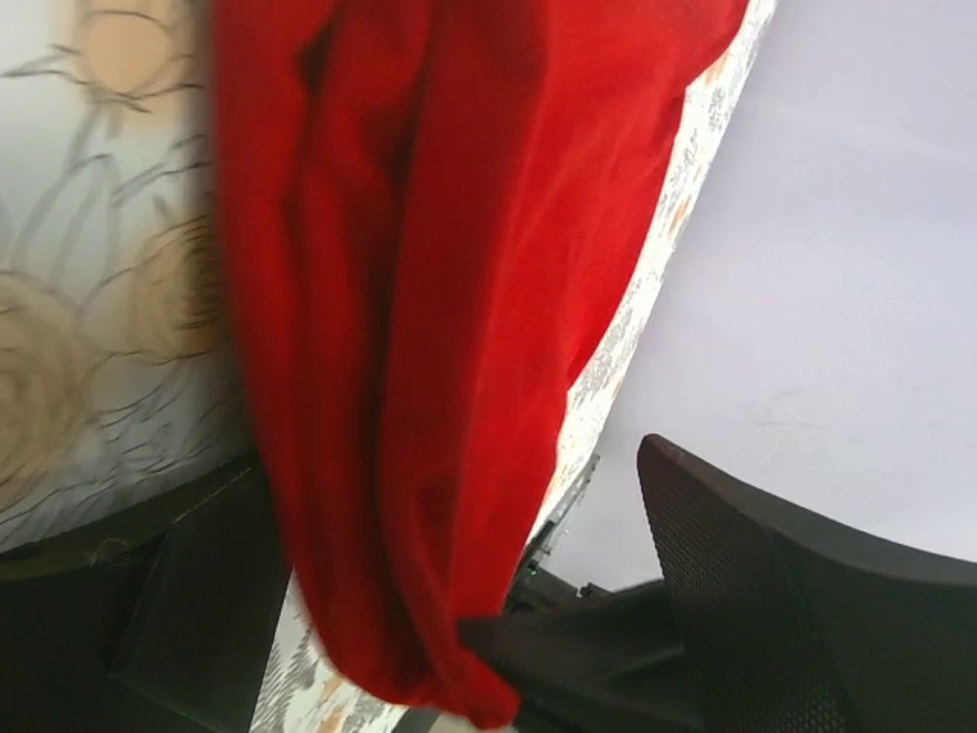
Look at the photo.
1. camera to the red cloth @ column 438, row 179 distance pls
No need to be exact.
Depth: 10 cm.
